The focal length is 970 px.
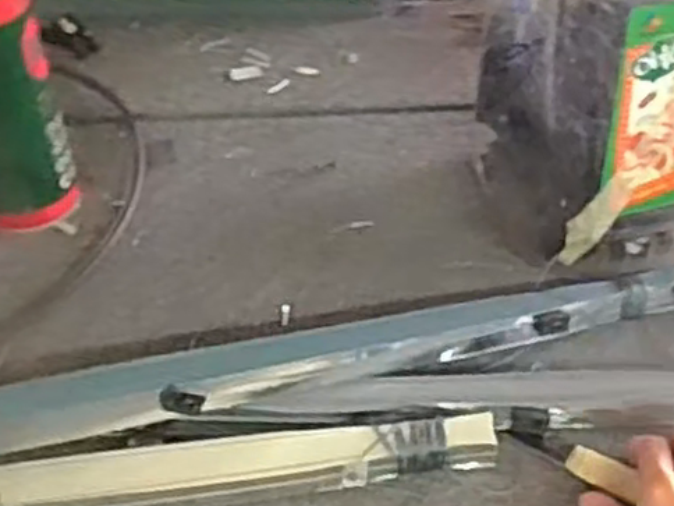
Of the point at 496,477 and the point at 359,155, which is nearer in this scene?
the point at 496,477

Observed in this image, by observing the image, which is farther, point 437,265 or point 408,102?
point 408,102

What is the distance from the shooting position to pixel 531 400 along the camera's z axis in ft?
1.752

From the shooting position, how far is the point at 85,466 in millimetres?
503

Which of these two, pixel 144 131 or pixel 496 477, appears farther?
pixel 144 131

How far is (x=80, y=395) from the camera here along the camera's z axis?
51.4 centimetres

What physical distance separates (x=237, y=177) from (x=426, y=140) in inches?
5.60

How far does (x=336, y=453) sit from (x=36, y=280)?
0.238m

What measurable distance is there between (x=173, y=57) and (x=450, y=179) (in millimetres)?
274

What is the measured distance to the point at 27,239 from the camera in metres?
0.661

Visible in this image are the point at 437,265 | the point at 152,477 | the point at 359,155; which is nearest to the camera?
the point at 152,477

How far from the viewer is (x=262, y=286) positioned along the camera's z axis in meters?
0.624

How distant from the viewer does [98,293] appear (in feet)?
2.051

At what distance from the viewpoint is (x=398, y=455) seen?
0.507m

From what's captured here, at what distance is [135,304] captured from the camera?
2.020 ft

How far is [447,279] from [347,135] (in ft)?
0.557

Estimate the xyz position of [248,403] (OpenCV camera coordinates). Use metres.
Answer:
(-0.045, 0.081, 0.532)

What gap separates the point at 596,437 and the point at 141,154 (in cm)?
38.5

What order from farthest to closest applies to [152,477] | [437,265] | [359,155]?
[359,155], [437,265], [152,477]

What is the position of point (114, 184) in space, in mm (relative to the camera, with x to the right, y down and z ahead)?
(-147, -46, 697)

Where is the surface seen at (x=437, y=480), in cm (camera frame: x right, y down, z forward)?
(5.6, 12.2, 51.5)

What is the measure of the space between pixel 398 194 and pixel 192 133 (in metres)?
0.166

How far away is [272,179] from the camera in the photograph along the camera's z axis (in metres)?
0.703
